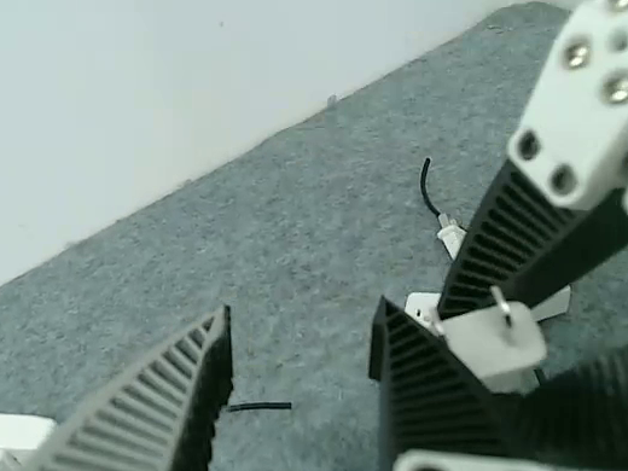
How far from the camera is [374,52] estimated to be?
624 millimetres

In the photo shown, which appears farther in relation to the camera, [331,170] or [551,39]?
[551,39]

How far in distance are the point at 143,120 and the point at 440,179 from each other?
0.875 ft

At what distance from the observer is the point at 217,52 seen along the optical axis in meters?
0.502

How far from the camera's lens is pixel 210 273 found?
1.388 feet

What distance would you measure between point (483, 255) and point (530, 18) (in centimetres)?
66.1

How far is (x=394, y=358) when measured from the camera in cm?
10.3

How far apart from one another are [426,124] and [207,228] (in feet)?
0.781

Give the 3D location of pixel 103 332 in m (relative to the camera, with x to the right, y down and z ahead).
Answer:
(-0.154, 0.071, 0.392)

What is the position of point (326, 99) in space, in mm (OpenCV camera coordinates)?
(14, -152, 606)

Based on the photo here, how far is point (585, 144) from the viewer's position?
9.5 cm

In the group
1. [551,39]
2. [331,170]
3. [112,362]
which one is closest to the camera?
[112,362]

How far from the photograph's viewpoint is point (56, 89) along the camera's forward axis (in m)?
0.427

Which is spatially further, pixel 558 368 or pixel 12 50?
pixel 12 50

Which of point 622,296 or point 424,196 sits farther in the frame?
point 424,196

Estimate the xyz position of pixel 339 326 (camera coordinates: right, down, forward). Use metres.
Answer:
(0.017, 0.060, 0.358)

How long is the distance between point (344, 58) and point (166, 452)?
0.571 metres

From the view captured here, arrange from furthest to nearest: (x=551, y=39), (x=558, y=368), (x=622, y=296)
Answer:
(x=551, y=39)
(x=622, y=296)
(x=558, y=368)

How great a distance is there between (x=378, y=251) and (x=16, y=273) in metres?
0.314

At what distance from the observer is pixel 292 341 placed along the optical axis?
35.6cm

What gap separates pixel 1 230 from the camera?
1.455 ft

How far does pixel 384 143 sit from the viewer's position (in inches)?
20.74

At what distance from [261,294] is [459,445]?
1.048 ft
